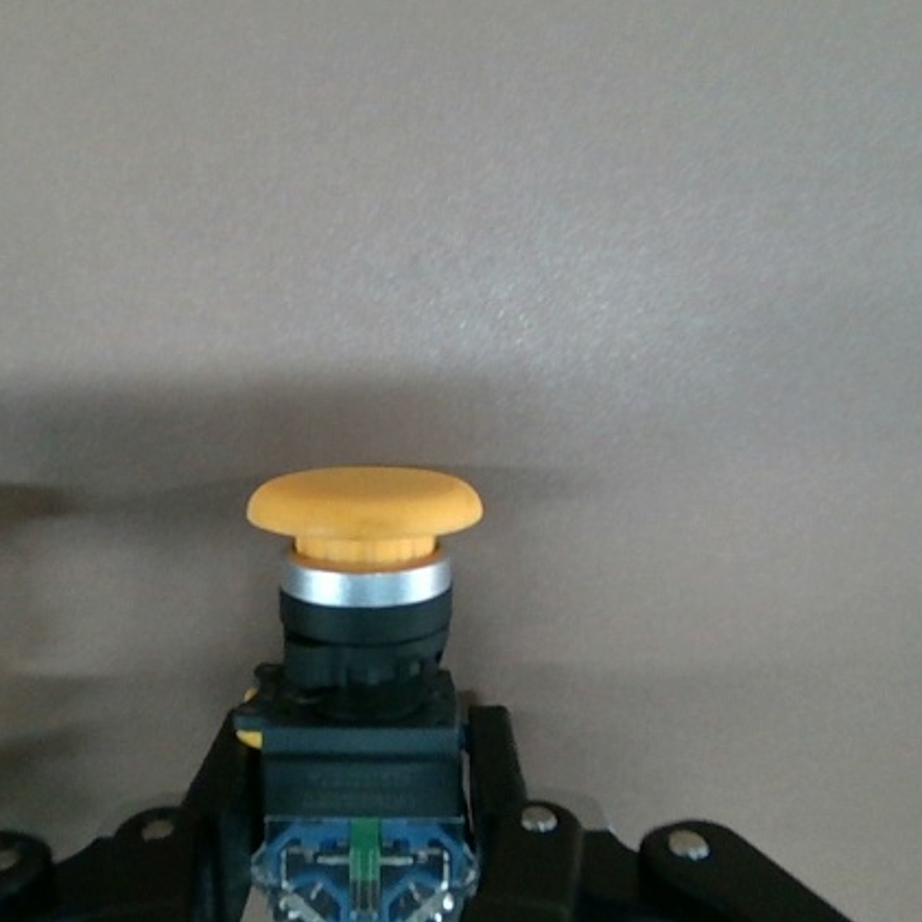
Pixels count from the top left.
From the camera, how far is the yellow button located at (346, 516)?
About 140 millimetres from the camera.
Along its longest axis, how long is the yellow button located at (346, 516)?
Around 40 millimetres, longest side.
